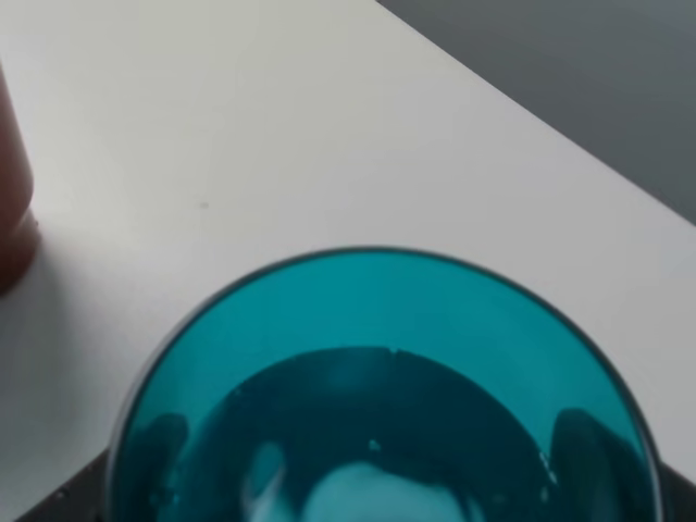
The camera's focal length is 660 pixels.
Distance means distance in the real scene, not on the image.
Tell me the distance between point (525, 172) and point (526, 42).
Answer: 8.5 inches
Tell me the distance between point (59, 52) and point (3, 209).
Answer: 4.6 inches
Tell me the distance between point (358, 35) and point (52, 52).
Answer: 5.5 inches
